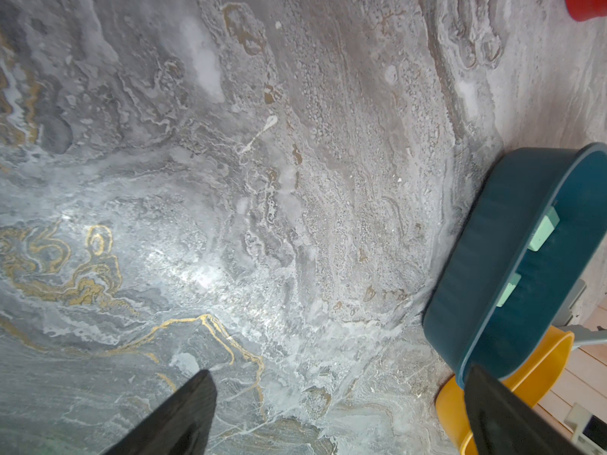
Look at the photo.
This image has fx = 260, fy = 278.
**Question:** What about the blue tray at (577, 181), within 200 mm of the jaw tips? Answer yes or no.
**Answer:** no

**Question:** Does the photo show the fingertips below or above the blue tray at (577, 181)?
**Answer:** below

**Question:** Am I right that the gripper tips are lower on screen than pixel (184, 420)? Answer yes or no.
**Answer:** no

